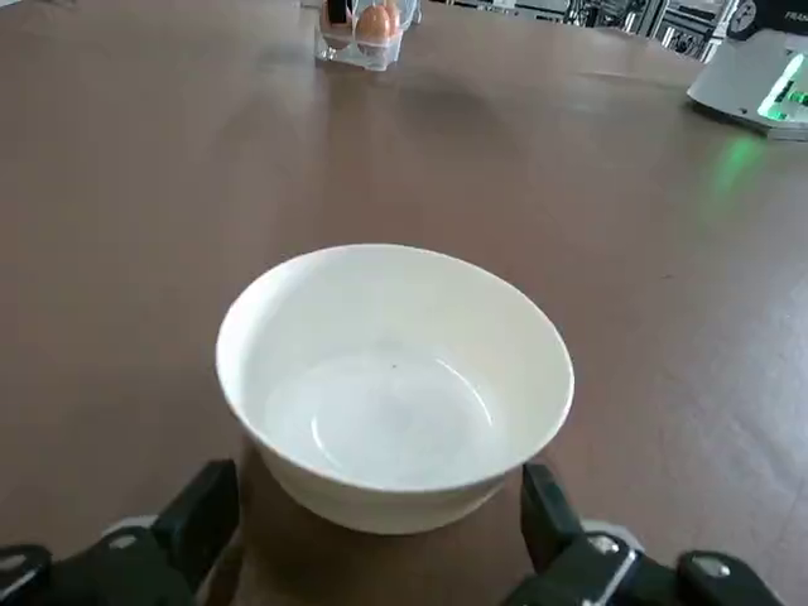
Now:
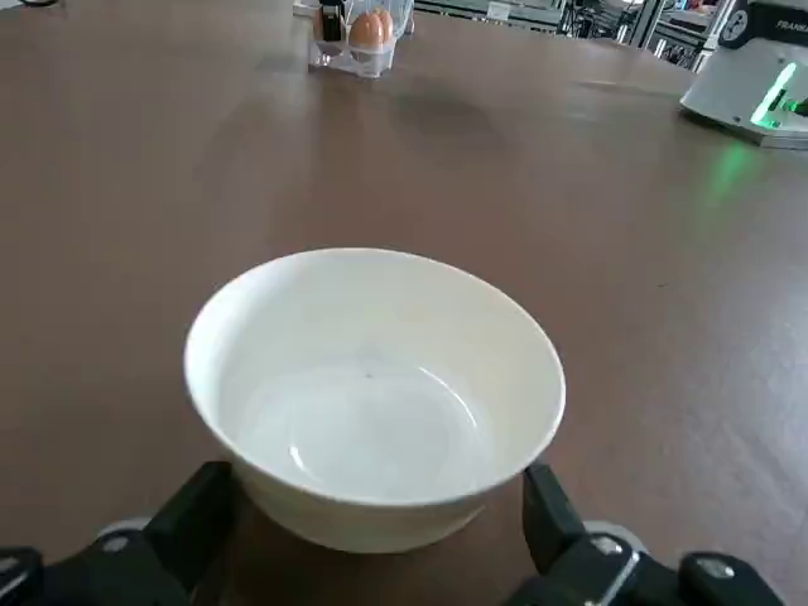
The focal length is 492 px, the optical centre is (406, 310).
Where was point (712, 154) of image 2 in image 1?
[718, 147]
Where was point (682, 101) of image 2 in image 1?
[689, 93]
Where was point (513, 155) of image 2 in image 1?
[519, 149]
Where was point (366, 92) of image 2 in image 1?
[373, 86]
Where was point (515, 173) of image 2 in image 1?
[522, 167]
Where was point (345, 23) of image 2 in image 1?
[351, 15]
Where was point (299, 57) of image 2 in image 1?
[306, 50]
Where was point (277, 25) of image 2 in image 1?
[283, 18]
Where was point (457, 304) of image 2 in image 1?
[467, 297]
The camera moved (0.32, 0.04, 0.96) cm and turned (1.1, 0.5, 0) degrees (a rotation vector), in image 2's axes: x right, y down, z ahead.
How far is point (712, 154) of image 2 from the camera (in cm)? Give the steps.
In image 1: (718, 147)
Lens distortion: small
With the camera's turn undone = (718, 147) rotated by (-1.1, -0.5, 0) degrees = (710, 158)
Parallax in y = 158 − 154 = 4 px, too small to triangulate
Depth ≈ 58.2 cm
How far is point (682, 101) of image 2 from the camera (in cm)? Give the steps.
In image 1: (689, 93)
Lens distortion: small
With the camera's turn undone = (689, 93) rotated by (-1.1, -0.5, 0) degrees = (681, 105)
Parallax in y = 105 − 101 = 4 px, too small to triangulate
Depth ≈ 72.5 cm
